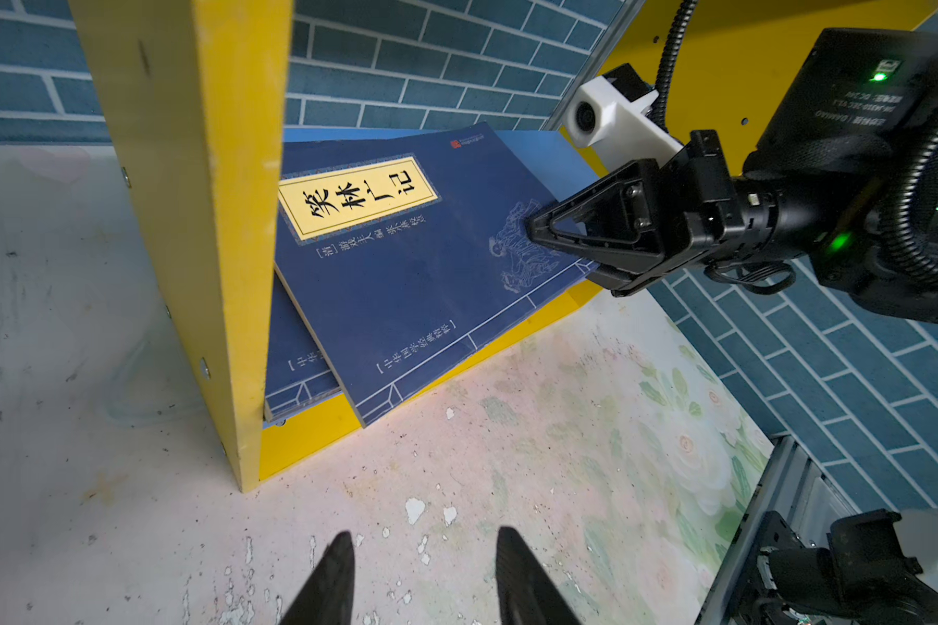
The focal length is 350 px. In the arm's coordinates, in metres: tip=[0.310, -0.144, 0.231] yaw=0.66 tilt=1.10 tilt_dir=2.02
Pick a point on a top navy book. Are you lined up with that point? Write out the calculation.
Top navy book: pixel (397, 259)
Spot straight below the gripper: (307, 580)
Gap right in the picture ≈ 0.000 m
Gap up in the picture ≈ 0.133 m
Picture right, in the arm's axes = (cos(yaw), sin(yaw)) = (cos(0.66), sin(0.66)) = (0.790, 0.613)
Picture up, in the arm's axes = (-sin(yaw), cos(yaw)) = (-0.613, 0.790)
Move = gap right × picture right + gap up × picture up = 0.000 × (0.790, 0.613) + 0.133 × (-0.613, 0.790) = (-0.082, 0.105) m
Target = tip + move = (0.310, -0.144) + (-0.082, 0.105) = (0.228, -0.039) m
Distance to move = √((-0.082)² + 0.105²) = 0.133 m
Lined up (within 0.02 m)? 0.133 ≥ 0.02, so no
